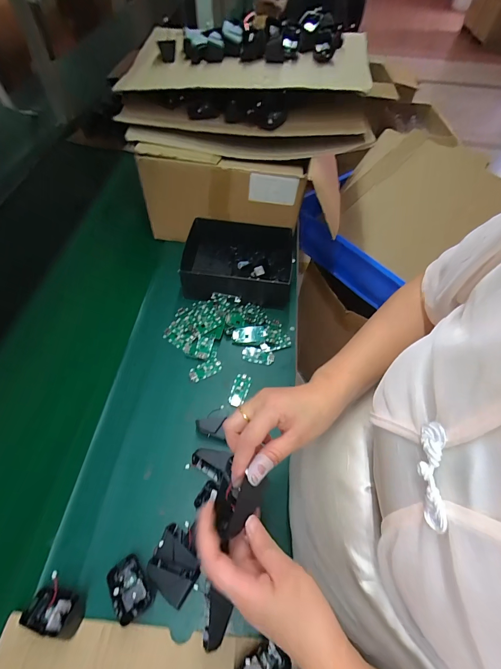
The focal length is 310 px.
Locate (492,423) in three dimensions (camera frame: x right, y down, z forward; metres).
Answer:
(0.140, 0.051, 0.179)

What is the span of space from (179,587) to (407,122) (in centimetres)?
289.8

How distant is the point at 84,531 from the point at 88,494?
0.154 feet

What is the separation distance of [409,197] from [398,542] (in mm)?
1176

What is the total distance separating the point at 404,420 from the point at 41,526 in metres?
1.224

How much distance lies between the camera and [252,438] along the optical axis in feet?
0.953

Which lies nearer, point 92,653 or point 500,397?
point 500,397

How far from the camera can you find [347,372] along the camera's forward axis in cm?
33.0

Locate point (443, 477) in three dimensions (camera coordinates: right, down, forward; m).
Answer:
(0.121, 0.090, 0.195)

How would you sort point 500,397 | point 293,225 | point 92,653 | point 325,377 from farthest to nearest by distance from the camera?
point 293,225
point 92,653
point 325,377
point 500,397

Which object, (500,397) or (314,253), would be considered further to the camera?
(314,253)

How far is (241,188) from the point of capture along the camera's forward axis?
0.658m

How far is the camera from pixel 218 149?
68.7 centimetres

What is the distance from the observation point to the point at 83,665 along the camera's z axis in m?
0.393

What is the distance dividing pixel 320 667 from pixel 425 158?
129.2 cm

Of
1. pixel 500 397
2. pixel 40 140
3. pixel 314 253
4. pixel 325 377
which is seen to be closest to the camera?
pixel 500 397

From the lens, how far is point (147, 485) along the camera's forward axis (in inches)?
19.49

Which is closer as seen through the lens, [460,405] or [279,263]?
[460,405]

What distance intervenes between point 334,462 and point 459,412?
156mm

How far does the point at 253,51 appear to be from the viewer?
698 mm

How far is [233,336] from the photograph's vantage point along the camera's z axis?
648 mm

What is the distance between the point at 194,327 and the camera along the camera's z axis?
0.657 meters

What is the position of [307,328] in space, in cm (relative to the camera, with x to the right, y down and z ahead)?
(19.4, -1.9, 105.6)
